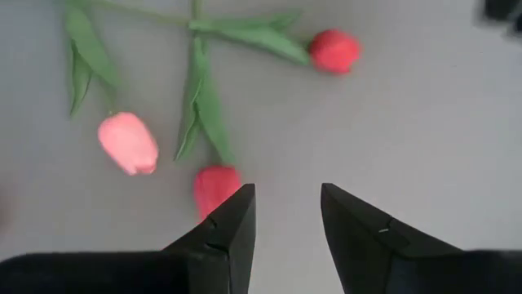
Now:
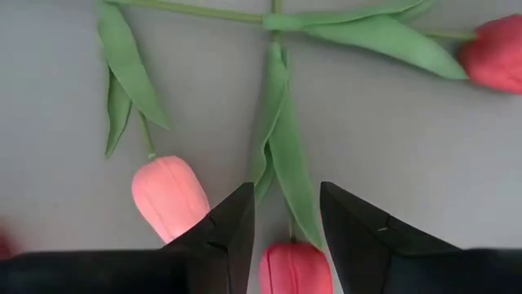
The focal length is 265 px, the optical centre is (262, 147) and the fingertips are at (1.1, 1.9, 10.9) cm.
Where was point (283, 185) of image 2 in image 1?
[208, 129]
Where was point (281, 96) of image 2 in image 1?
[203, 72]
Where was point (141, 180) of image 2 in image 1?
[105, 129]
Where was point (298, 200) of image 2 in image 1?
[219, 138]
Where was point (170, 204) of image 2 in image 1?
[130, 143]
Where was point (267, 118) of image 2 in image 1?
[193, 86]
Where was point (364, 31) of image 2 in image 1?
[254, 33]
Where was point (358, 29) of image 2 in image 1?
[250, 32]
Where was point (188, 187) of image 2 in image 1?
[142, 134]
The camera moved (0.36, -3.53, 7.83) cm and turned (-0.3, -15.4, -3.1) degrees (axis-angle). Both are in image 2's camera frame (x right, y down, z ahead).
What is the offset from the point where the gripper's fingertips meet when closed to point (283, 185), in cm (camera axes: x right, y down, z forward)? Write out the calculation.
Same point in image 1: (208, 129)
Lens distortion: small
Without the rotation = (208, 129) rotated by (0.3, 15.4, 3.1) degrees = (281, 127)
Parallax in y = 127 - 185 = -58 px
Pixels from centre = 127 - 147 = -20 px
Depth = (focal length × move down - pixels from centre × move ahead) / parallax = (265 × (-3.53) - (-20) × 7.83) / (-58) = (-935.45 - (-156.6)) / (-58) = -778.85 / (-58) = 13.4 cm
Right of the camera = (x - centre x) × depth / focal length = (283 - 262) × 13.4 / 265 = 1.1 cm
Down from the camera = (y - centre y) × depth / focal length = (185 - 147) × 13.4 / 265 = 1.9 cm
Offset = (right, down, depth) - fingertips = (1.1, 1.9, 13.4) - (1.1, 1.9, 10.9) = (0.0, 0.0, 2.5) cm
Between the fingers? no
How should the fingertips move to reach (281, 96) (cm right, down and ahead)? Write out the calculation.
Same point in image 1: (203, 72)
Lens distortion: small
Without the rotation = (203, 72) rotated by (0.3, 15.4, 3.1) degrees = (279, 71)
Parallax in y = 71 - 96 = -25 px
Pixels from centre = 71 - 147 = -76 px
Depth = (focal length × move down - pixels from centre × move ahead) / parallax = (265 × (-3.53) - (-76) × 7.83) / (-25) = (-935.45 - (-595.08)) / (-25) = -340.37 / (-25) = 13.6 cm
Right of the camera = (x - centre x) × depth / focal length = (281 - 262) × 13.6 / 265 = 1.0 cm
Down from the camera = (y - centre y) × depth / focal length = (96 - 147) × 13.6 / 265 = -2.6 cm
Offset = (right, down, depth) - fingertips = (1.0, -2.6, 13.6) - (1.1, 1.9, 10.9) = (-0.1, -4.5, 2.7) cm
Between the fingers? no
